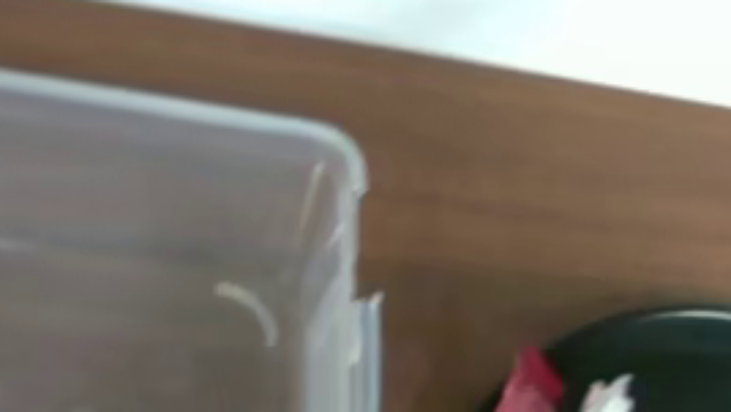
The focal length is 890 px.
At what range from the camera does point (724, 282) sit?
0.492 meters

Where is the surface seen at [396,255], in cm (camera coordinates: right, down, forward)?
(1.7, 2.6, 45.5)

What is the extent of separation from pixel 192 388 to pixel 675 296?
0.871ft

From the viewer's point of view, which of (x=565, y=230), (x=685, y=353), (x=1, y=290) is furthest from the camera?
(x=565, y=230)

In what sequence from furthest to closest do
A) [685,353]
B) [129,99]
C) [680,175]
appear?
[680,175]
[685,353]
[129,99]

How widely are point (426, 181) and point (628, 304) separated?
0.129 m

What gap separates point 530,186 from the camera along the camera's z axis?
1.649ft

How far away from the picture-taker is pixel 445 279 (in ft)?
1.484

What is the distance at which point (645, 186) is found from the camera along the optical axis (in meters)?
0.523

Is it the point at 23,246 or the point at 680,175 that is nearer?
the point at 23,246

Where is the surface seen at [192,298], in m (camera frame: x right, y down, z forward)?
(-0.077, 0.043, 0.414)

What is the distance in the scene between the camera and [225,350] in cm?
40.2

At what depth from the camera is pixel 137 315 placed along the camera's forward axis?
404 mm

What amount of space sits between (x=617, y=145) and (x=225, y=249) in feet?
0.835

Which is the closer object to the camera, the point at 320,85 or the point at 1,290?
the point at 1,290

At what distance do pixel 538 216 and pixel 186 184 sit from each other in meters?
0.201

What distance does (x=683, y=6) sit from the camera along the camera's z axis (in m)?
0.521

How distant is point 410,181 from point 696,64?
0.701 feet

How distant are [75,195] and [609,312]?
0.267 m

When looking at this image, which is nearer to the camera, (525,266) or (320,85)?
(525,266)

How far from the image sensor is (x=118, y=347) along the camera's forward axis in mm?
393

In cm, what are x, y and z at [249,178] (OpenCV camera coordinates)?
(-4.7, -1.0, 38.0)

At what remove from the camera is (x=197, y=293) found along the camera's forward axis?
416 millimetres
